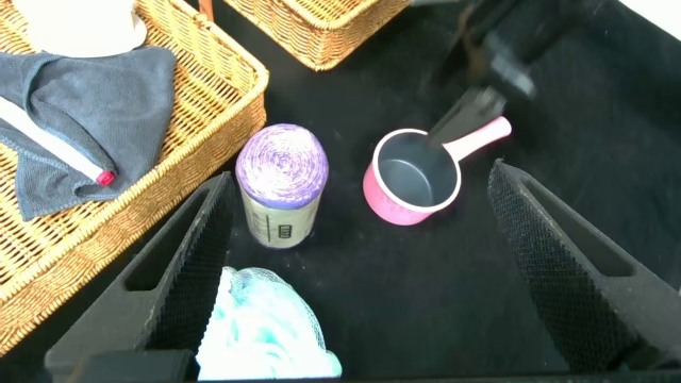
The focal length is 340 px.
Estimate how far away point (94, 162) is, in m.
0.286
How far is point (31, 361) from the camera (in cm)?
25.7
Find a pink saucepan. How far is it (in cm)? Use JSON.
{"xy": [412, 177], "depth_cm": 37.2}
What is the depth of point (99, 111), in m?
0.308
